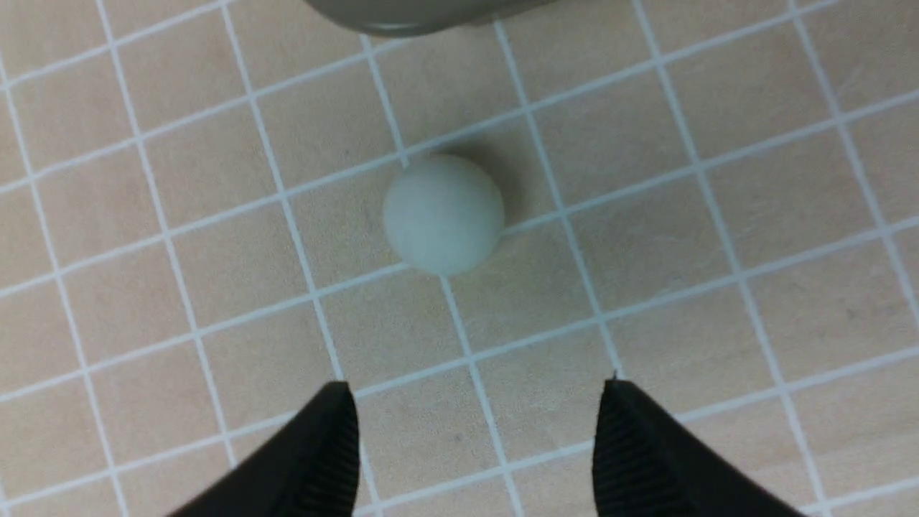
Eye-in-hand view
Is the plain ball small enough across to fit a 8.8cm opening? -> yes
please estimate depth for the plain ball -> 19.7cm
